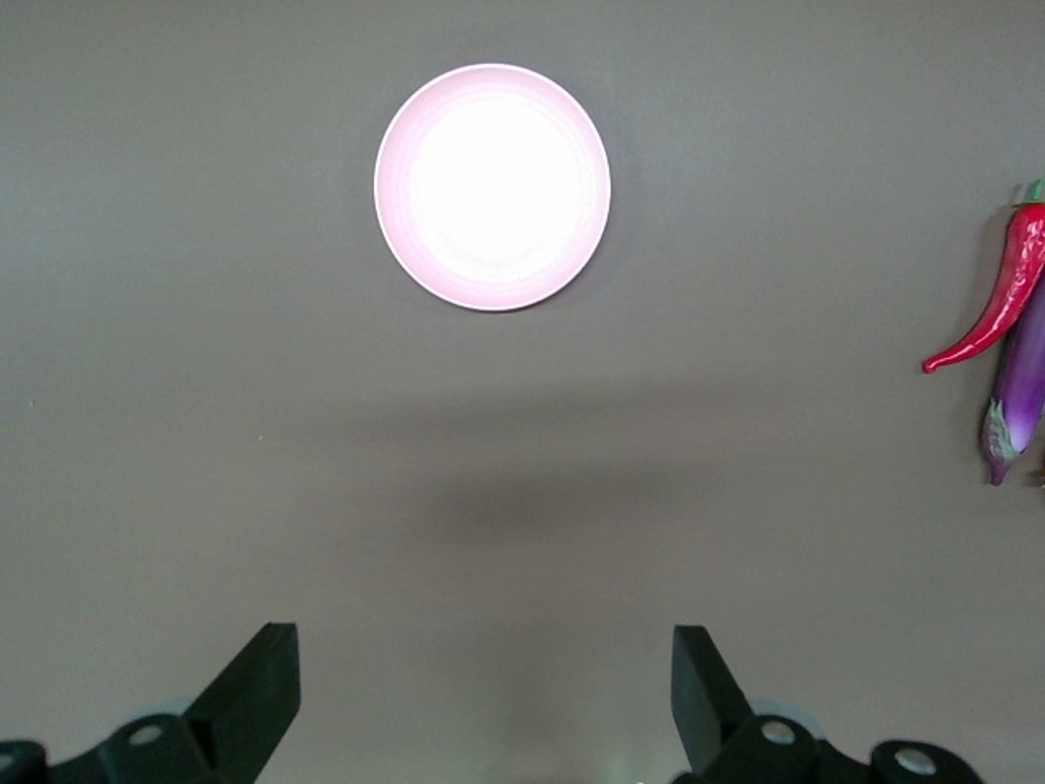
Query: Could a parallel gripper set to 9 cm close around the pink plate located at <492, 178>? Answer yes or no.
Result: No.
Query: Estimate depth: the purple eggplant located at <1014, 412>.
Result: 54.3 cm or so.
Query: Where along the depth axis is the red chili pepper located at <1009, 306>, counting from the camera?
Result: Around 53.3 cm.
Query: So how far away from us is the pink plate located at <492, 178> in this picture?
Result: It's about 53.6 cm away.
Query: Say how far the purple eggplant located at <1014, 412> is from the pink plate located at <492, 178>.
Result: About 49.3 cm apart.
